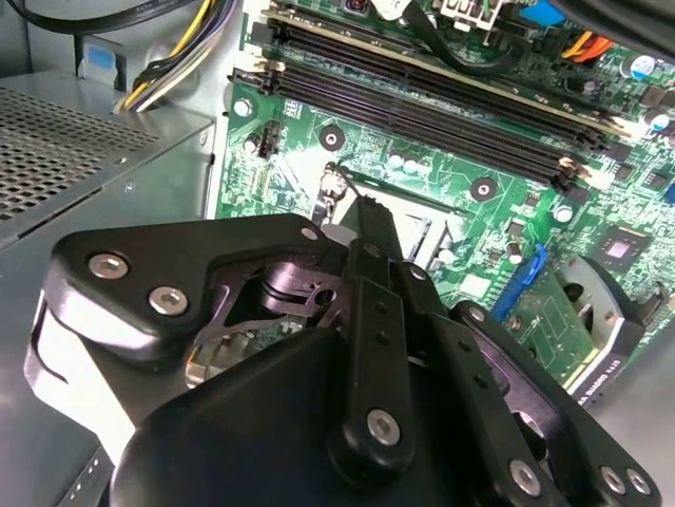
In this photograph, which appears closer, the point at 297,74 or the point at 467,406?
the point at 467,406

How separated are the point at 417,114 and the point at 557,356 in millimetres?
114

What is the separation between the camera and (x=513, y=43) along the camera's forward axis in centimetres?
14.2

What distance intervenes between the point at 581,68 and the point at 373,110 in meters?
0.079

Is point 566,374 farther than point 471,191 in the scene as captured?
No

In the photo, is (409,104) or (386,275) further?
(409,104)

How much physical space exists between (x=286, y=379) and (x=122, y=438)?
0.027 m

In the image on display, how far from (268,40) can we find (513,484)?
15.9 centimetres

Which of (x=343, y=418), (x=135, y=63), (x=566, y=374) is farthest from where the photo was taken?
(x=135, y=63)

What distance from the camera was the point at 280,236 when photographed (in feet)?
0.359

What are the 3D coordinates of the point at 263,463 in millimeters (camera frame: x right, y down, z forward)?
(-10, 30, 58)

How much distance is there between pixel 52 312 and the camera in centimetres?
7.2

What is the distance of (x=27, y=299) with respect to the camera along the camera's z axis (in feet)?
0.369

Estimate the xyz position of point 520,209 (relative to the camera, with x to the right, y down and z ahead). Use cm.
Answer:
(8.7, -2.0, 19.7)

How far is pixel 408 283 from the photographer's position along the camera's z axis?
120 millimetres

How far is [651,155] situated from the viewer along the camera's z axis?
17.6 centimetres

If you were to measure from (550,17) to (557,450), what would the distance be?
123 mm

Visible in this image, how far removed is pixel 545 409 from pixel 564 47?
121 mm

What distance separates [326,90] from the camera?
0.181 metres

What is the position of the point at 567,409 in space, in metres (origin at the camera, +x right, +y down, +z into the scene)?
(0.053, 0.036, 0.095)

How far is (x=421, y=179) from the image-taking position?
7.80 inches

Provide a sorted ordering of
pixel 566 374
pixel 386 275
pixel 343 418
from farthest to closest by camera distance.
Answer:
pixel 566 374
pixel 386 275
pixel 343 418

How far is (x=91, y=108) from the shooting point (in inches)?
7.14
